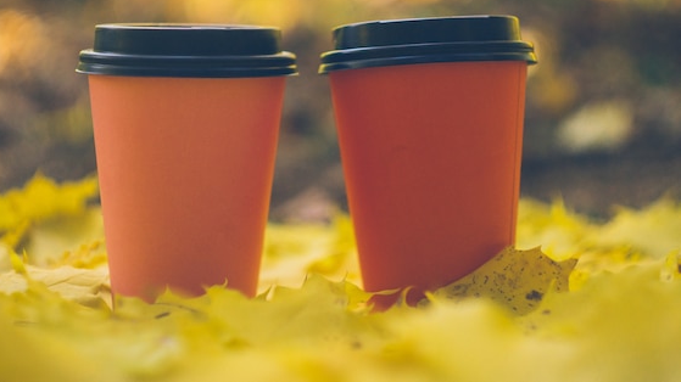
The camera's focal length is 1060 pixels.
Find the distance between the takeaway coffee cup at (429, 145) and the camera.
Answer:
around 44.6 centimetres
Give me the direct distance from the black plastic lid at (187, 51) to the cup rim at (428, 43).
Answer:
around 9.9 centimetres
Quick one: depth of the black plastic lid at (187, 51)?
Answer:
around 43.3 centimetres
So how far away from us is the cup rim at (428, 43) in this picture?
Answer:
around 44.0 centimetres
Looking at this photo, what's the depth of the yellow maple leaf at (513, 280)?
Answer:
around 42.7 centimetres
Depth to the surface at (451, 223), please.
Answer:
around 45.0 centimetres
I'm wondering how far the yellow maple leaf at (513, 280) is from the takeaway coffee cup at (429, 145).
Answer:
around 6.5 centimetres
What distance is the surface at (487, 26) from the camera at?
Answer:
around 44.2 centimetres
